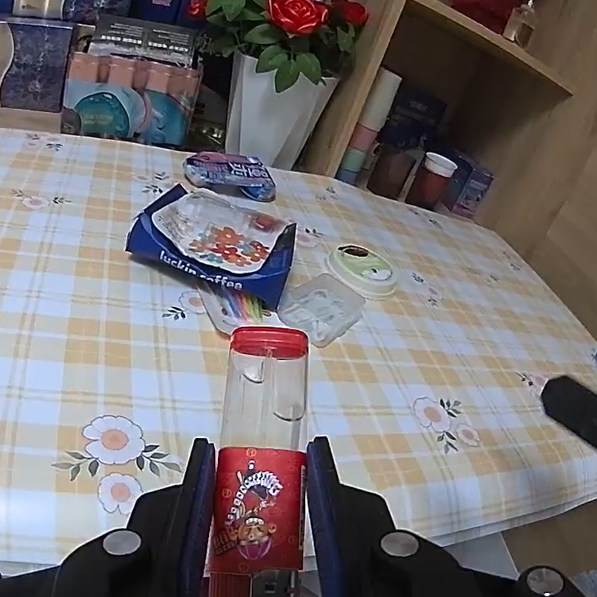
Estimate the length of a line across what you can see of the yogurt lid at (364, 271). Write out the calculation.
Physical span ≈ 8.1 cm
Endpoints: (332, 251), (394, 289)
Span in pixels = √((394 - 332)² + (289 - 251)²) = 73 px
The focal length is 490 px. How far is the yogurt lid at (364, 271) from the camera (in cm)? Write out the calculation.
Distance from the camera = focal length · physical span / span in pixels = 490 · 8.1 / 73 = 54.4 cm
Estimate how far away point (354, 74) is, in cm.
69.9
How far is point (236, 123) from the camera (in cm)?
75.1
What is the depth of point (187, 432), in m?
0.32
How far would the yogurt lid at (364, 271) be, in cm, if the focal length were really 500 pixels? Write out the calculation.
Distance from the camera = focal length · physical span / span in pixels = 500 · 8.1 / 73 = 55.5 cm
